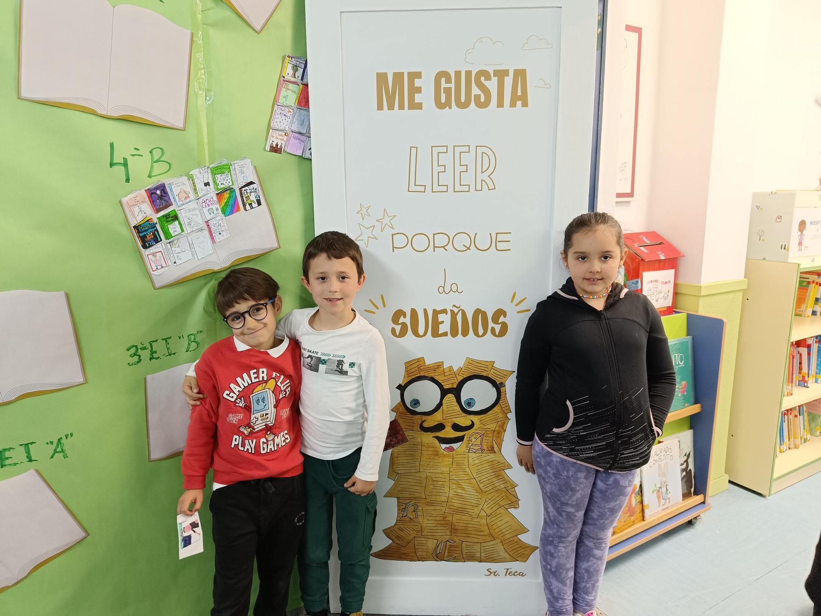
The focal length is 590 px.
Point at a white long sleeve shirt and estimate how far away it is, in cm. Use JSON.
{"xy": [341, 390], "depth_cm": 162.2}
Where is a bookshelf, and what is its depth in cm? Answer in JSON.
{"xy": [701, 435], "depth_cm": 237.5}
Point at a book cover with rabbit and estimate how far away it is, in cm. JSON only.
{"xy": [661, 479], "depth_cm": 227.9}
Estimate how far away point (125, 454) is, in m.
1.541
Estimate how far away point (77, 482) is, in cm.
146.0
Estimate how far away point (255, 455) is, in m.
1.573
